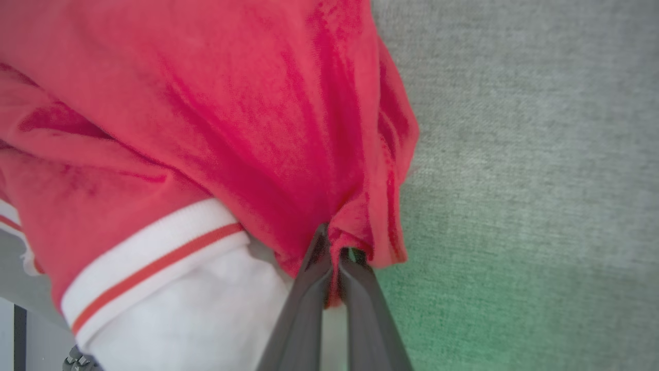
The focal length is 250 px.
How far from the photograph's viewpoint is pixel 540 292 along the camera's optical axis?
8.3cm

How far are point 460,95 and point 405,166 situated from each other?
0.030m

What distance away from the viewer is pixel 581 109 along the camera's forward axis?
7.8 cm

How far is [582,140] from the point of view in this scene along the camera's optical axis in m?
0.078

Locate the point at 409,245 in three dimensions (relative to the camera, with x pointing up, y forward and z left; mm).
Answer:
(-22, 94, -30)

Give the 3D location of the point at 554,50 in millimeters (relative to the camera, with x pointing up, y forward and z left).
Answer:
(44, 80, -74)

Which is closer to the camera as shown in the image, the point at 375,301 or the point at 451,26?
the point at 375,301

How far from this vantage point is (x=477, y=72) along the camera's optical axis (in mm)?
85

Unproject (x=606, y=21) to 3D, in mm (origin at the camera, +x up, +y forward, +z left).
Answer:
(53, 76, -90)

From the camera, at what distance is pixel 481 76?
85mm

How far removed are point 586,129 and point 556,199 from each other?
0.078ft

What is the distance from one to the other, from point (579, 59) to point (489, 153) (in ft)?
0.132

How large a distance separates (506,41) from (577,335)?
0.331 feet

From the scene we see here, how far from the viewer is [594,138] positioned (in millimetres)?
77

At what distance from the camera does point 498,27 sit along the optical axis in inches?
3.30

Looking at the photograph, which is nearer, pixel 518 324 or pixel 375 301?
pixel 375 301

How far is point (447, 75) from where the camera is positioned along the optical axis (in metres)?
0.088

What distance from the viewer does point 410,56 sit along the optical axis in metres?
0.091

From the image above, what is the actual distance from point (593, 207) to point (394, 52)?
83 millimetres
